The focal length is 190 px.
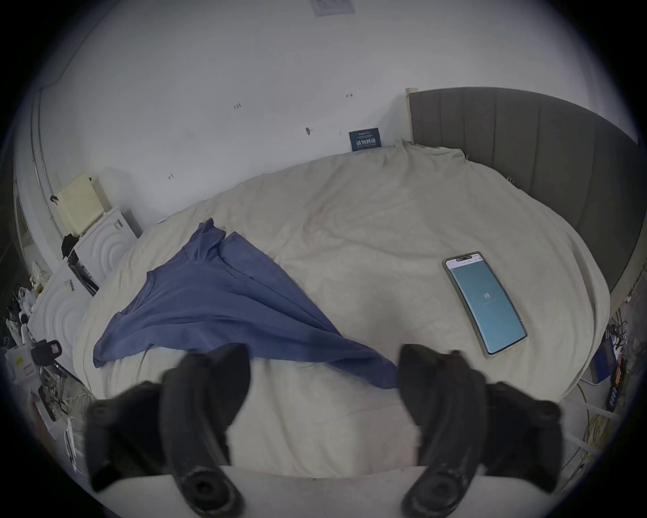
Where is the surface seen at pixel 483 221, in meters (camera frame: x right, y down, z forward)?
(0.320, -0.075, 0.292)

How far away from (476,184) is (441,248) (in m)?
0.27

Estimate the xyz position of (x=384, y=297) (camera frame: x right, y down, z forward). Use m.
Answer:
(0.086, 0.054, 0.257)

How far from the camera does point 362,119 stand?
88.4cm

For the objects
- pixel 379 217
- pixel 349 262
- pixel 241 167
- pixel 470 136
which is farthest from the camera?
pixel 241 167

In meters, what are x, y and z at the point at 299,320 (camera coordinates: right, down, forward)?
(-0.033, 0.085, 0.255)

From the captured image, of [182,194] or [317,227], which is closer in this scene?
[317,227]

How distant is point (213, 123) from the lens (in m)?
0.81

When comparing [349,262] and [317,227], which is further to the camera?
[317,227]

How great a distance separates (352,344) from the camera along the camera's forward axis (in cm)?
20.1

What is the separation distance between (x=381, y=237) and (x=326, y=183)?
0.34 metres

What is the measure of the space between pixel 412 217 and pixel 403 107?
95.7cm

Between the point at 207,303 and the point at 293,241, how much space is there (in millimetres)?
214

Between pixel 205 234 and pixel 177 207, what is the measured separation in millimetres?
1066

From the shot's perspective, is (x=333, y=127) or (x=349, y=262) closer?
(x=349, y=262)

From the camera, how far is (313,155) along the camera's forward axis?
101.2cm

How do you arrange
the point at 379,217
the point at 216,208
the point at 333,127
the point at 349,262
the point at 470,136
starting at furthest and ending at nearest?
the point at 333,127 > the point at 216,208 > the point at 470,136 > the point at 379,217 > the point at 349,262

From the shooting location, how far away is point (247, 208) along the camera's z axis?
24.27 inches

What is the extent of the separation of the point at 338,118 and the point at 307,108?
0.18m

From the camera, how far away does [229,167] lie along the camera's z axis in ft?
3.29

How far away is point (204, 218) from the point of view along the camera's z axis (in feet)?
2.31

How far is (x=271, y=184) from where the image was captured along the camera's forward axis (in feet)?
2.56

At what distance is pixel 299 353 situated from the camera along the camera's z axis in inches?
8.55
